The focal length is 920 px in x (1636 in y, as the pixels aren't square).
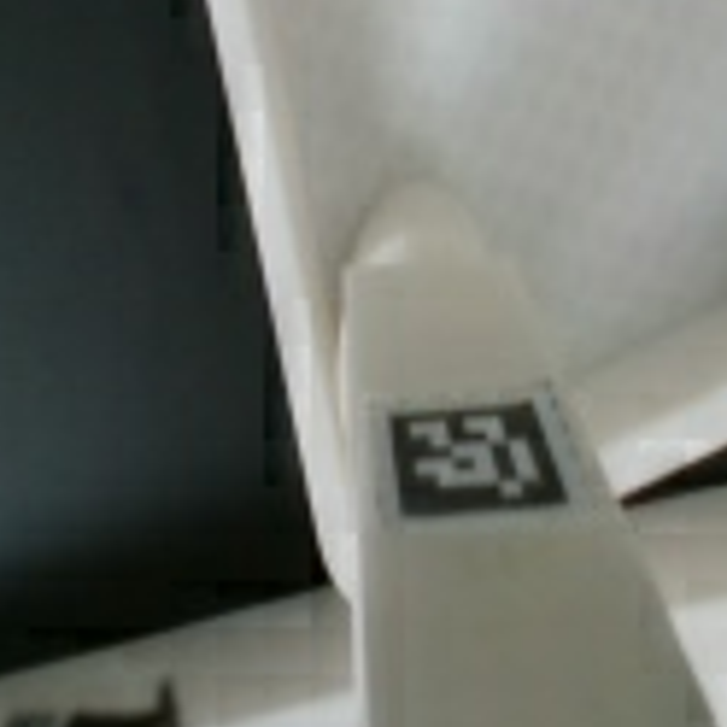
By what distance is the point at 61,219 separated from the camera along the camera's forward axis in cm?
20.7

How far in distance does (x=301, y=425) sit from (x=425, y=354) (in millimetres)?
48

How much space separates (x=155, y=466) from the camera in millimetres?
216

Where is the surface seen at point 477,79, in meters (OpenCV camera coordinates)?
(0.025, -0.034, 0.196)

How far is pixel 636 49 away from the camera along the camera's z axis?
0.194m

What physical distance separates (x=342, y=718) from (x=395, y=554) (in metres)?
0.097

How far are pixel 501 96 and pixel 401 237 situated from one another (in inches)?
1.24

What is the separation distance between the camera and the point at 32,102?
0.666ft

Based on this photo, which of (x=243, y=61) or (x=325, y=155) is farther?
(x=325, y=155)

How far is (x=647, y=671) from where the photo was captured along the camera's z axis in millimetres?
85

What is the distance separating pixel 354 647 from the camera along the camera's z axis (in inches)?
7.98

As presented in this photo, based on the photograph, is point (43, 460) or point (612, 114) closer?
point (612, 114)

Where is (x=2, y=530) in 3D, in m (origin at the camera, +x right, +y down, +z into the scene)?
(-0.083, 0.021, 0.220)

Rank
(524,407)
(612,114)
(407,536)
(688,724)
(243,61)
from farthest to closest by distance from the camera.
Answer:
(612,114), (243,61), (524,407), (407,536), (688,724)

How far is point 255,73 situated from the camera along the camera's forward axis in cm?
17.2

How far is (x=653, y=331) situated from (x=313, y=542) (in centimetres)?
8.2

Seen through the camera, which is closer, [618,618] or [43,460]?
[618,618]

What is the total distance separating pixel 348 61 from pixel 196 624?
0.083 metres

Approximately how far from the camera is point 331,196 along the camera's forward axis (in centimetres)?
20.1

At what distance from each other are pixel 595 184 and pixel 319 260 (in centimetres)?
6.1

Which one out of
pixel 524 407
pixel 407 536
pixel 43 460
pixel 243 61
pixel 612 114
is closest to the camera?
pixel 407 536

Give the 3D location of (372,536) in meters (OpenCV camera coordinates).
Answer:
(0.001, 0.011, 0.104)

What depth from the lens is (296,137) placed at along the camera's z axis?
200 millimetres
